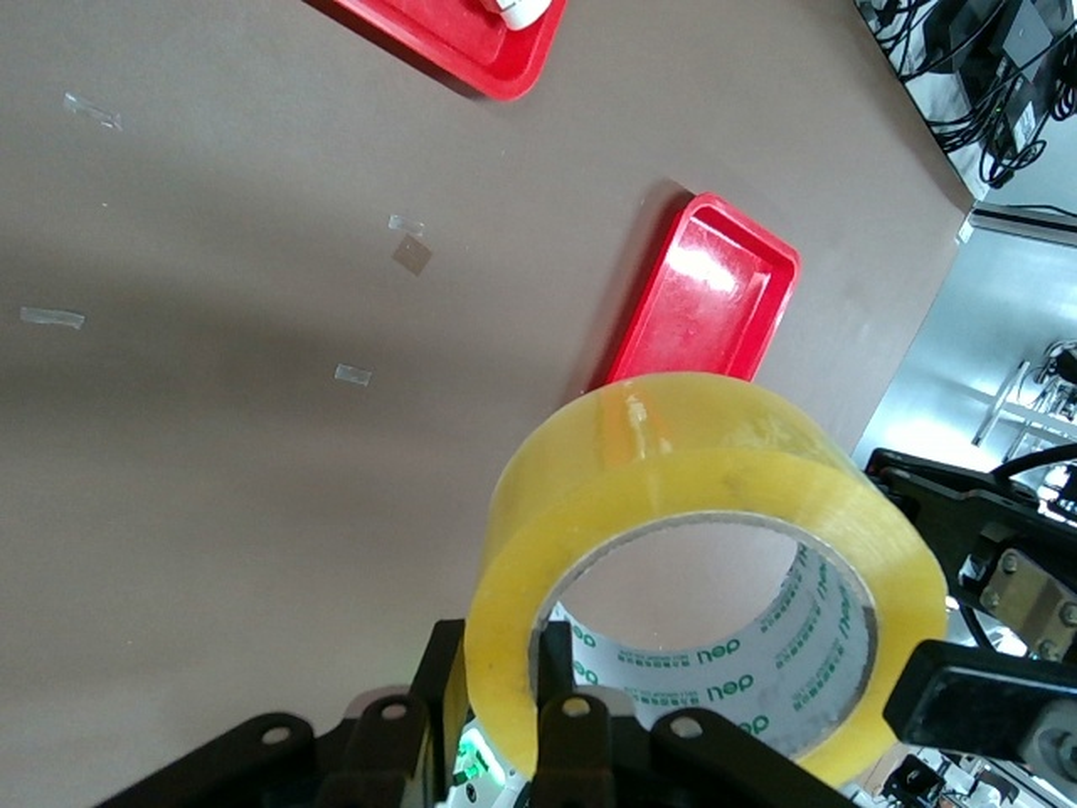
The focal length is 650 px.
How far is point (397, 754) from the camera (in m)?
0.104
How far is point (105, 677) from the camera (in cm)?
52.9
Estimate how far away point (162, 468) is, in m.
0.489
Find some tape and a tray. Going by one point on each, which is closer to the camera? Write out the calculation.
Tape: at (652, 458), depth ~ 12.6 cm
Tray: at (724, 276), depth ~ 80.4 cm
Depths: 12.6 < 80.4
Closer: tape
